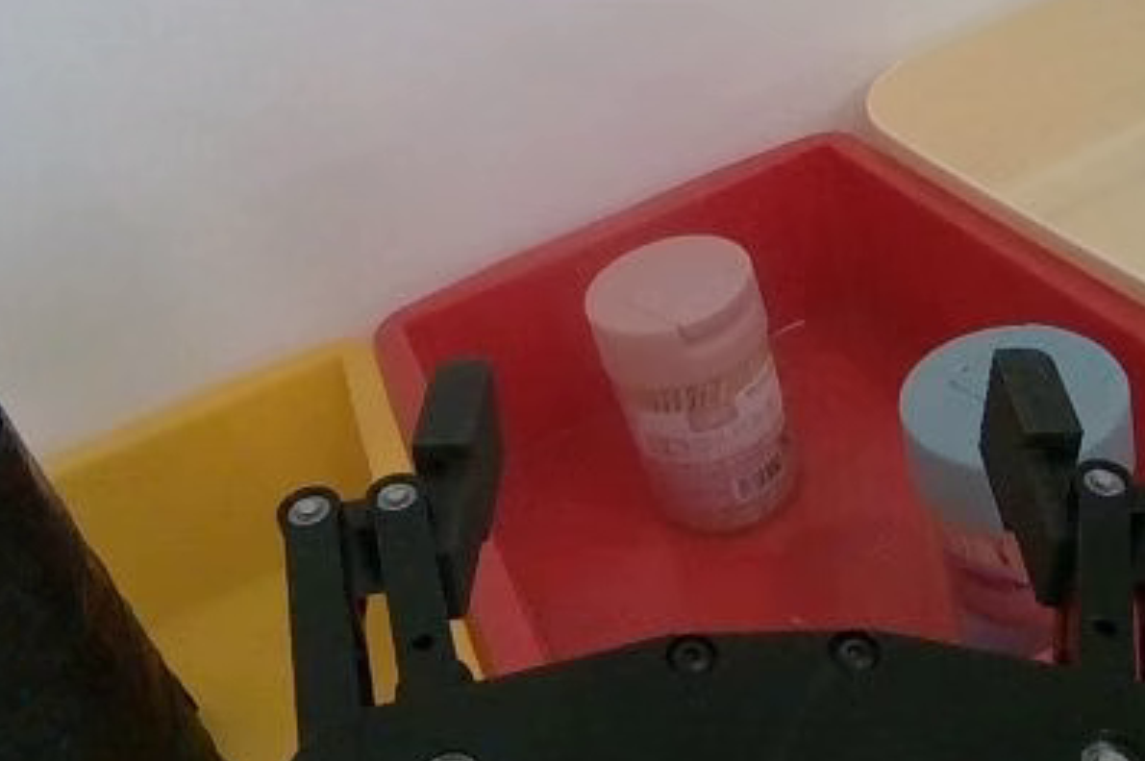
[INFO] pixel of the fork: can't see any fork
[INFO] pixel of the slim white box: can't see any slim white box
